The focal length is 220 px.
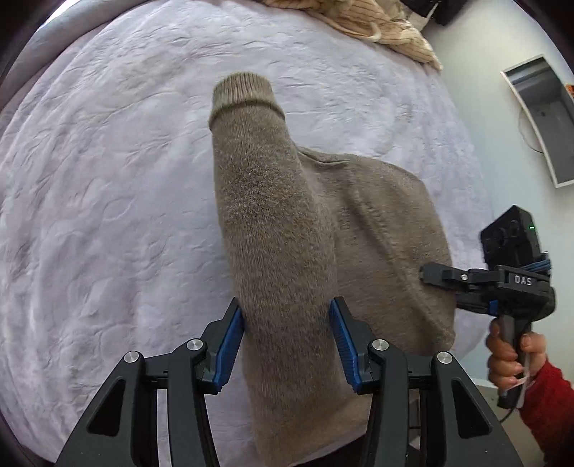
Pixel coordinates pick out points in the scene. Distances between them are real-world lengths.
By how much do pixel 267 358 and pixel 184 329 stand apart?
0.082m

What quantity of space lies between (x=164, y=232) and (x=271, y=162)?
0.106 metres

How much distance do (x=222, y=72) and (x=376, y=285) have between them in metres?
0.296

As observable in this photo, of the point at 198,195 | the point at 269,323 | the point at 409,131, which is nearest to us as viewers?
the point at 269,323

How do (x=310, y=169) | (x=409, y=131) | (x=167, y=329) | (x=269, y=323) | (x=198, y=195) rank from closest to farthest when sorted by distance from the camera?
(x=269, y=323) → (x=167, y=329) → (x=198, y=195) → (x=310, y=169) → (x=409, y=131)

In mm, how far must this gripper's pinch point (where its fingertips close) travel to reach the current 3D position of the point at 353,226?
97

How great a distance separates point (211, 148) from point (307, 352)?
18.8cm

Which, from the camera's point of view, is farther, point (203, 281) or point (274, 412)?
point (203, 281)

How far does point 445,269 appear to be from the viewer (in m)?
0.158

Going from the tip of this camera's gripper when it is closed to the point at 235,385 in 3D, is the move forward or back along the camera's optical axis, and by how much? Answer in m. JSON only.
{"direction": "forward", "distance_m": 0.025}

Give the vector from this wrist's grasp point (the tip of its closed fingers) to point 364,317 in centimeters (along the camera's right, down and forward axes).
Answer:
(6.5, 2.8, 4.2)

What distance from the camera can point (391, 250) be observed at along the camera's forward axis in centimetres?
18.4

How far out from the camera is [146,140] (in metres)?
0.168

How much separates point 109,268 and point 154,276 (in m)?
0.046

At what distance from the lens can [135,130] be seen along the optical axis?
0.536 feet

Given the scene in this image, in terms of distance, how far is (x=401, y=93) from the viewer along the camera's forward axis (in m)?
0.330

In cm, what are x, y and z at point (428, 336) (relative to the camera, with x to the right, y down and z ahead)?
(13.5, 8.9, 16.7)

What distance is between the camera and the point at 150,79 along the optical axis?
16.7 centimetres

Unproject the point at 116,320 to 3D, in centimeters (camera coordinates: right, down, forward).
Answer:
(-14.4, 6.5, 13.6)

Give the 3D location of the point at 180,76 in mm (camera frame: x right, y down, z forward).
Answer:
(-129, -200, 184)

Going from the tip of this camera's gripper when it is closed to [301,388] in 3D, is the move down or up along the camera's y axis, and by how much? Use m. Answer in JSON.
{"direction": "down", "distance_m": 0.055}

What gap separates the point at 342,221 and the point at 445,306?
13.0cm

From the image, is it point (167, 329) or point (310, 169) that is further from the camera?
point (310, 169)

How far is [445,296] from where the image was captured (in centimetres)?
16.4

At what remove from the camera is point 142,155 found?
0.544 feet

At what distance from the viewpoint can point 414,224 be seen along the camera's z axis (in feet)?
0.652

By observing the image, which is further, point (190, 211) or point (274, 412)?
point (190, 211)
